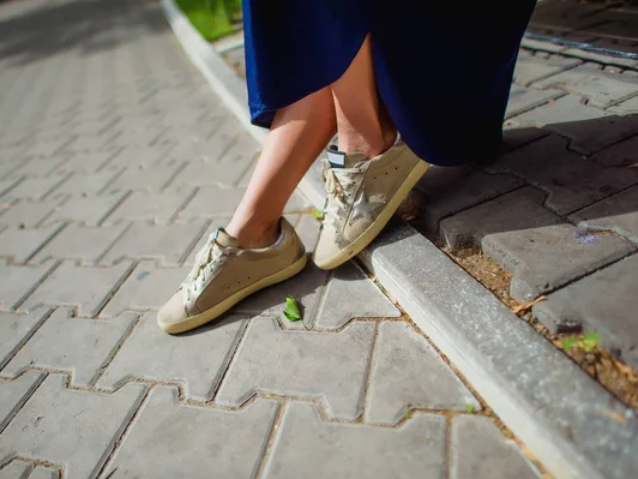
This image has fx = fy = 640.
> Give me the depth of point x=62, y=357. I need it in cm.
101.0 centimeters
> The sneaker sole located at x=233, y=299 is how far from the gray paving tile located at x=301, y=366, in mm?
174 millimeters
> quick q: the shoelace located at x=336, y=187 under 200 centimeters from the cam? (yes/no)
yes
